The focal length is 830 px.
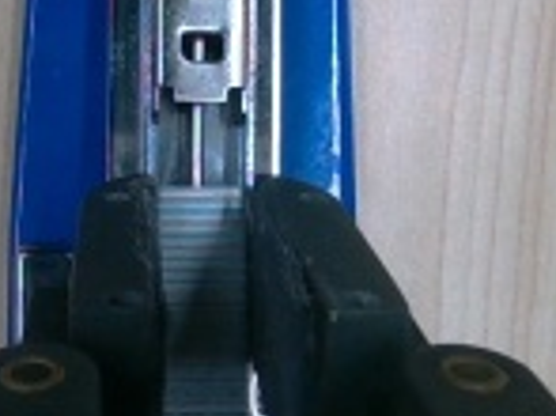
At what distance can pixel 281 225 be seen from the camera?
0.090m

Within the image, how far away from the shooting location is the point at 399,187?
15.0cm

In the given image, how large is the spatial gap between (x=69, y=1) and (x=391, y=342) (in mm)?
79

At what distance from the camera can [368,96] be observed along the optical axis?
0.148 m

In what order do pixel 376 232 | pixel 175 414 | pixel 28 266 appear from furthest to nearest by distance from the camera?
1. pixel 376 232
2. pixel 28 266
3. pixel 175 414

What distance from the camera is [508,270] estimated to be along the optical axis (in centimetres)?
15.5

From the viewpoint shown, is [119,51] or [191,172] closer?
[191,172]

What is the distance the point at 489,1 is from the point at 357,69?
0.085ft

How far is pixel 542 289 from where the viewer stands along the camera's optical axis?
15.6 cm

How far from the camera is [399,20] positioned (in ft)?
0.485

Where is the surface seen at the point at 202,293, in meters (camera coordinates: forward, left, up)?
(0.096, 0.009, -0.010)

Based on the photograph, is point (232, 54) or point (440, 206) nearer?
point (232, 54)

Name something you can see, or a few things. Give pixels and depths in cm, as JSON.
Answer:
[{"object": "stapler", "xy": [69, 35], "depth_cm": 12.6}]

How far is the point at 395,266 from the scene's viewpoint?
0.151 m

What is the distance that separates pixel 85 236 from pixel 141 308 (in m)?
0.014

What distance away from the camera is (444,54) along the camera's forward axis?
0.150m

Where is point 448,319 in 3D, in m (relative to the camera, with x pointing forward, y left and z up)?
(0.153, -0.029, -0.020)

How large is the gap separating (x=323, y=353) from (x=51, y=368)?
24 mm
